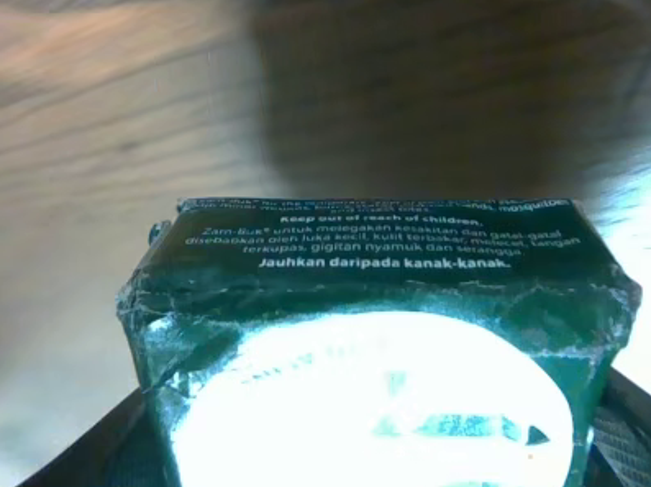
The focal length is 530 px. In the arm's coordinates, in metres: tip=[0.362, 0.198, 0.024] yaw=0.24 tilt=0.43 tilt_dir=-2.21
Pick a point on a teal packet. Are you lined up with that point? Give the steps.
Teal packet: pixel (376, 340)
Going straight down, the gripper lands at: (411, 263)
Error right in the picture ~ 0.007 m, ignoring height (the point only appears left of the landing spot because of the viewpoint)
Error up in the picture ~ 0.037 m, ignoring height (the point only appears below the landing spot because of the viewpoint)
Picture right, in the arm's axes = (cos(yaw), sin(yaw)) = (cos(0.24), sin(0.24)) = (0.971, 0.238)
Picture up, in the arm's axes = (-sin(yaw), cos(yaw)) = (-0.238, 0.971)
Move = error right * picture right + error up * picture up = 0.007 * (0.971, 0.238) + 0.037 * (-0.238, 0.971) = (-0.002, 0.038) m
Goal = tip + move = (0.362, 0.198) + (-0.002, 0.038) = (0.360, 0.236) m
Length of the move = sqrt((-0.002)**2 + 0.038**2) = 0.038 m
Lined up (within 0.02 m)? 0.038 >= 0.02, so no
